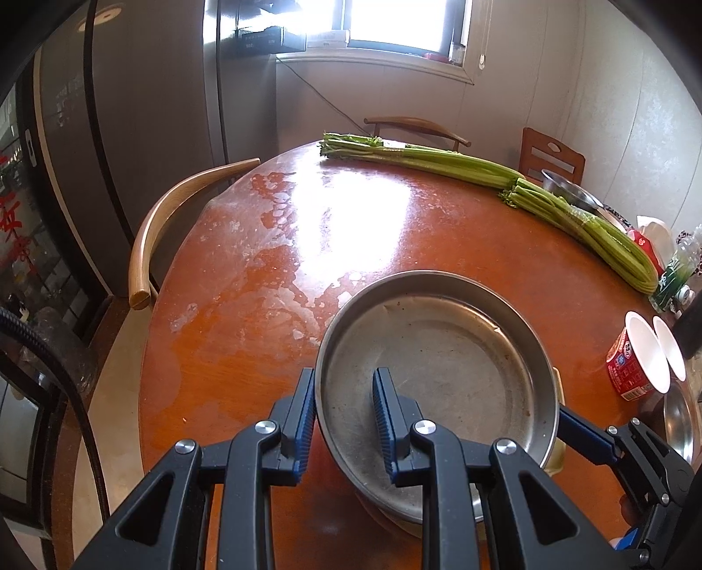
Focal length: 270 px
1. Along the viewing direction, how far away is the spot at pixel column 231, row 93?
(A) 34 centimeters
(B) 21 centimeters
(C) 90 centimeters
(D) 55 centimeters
(D)
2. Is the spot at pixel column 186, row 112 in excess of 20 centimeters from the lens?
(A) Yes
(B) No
(A)
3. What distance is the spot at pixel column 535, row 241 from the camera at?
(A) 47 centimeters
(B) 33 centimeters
(B)
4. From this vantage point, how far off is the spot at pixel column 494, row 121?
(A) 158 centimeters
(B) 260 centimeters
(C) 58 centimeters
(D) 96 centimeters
(D)
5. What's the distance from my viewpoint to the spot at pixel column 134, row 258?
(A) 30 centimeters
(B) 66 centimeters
(A)
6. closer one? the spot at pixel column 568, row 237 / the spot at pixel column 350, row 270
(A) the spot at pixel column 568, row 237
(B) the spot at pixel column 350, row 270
(B)
